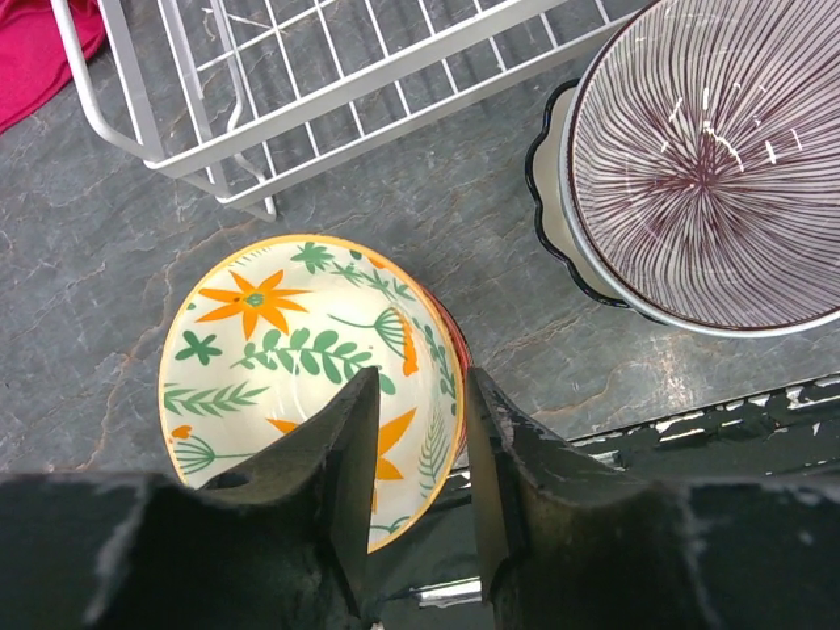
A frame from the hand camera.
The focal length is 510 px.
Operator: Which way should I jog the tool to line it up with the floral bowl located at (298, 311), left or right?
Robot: left
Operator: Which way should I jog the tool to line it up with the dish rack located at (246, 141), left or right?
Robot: left
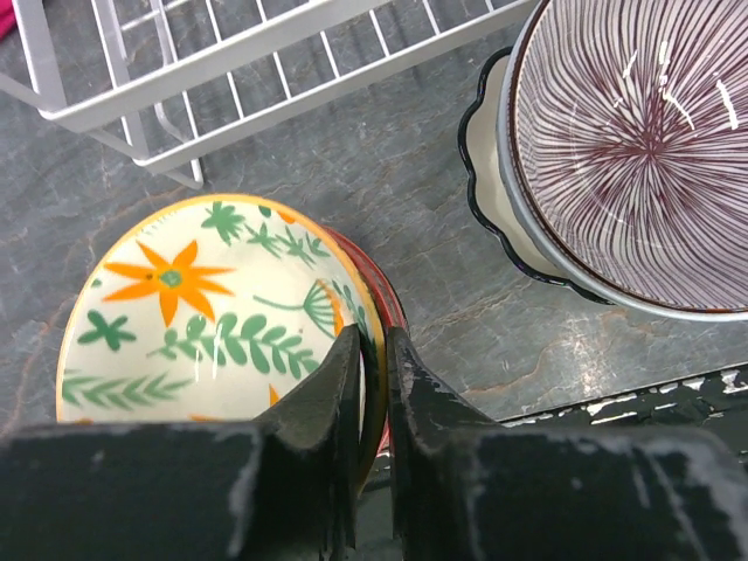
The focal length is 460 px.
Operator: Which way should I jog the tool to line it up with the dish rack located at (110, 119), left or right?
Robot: left
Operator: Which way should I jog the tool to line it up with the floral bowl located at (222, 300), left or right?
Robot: left
